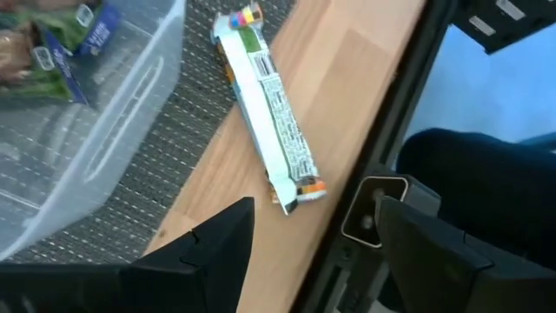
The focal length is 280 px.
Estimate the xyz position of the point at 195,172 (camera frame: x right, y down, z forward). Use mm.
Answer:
(-55, 9, 181)

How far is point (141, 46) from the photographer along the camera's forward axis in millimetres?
177

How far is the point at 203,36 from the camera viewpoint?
0.636 ft

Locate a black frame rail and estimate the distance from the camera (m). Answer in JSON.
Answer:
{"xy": [382, 130], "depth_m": 0.225}

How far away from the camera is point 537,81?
1182mm

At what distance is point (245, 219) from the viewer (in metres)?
0.091

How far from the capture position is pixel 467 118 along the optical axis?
1.044m

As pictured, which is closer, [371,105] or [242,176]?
[242,176]

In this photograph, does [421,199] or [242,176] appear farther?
[242,176]

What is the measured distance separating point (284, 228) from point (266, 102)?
87mm

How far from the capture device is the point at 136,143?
17.0 cm

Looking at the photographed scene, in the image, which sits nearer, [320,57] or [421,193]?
[421,193]

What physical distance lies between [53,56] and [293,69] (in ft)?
0.474

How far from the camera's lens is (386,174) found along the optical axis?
0.598 feet

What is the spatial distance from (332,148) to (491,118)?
1175 millimetres

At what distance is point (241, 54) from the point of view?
0.605 feet

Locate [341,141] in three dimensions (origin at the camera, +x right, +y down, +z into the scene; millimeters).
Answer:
(47, -14, 217)

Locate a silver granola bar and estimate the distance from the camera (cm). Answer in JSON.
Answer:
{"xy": [265, 104], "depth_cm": 18.5}

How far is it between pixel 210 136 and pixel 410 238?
0.142m
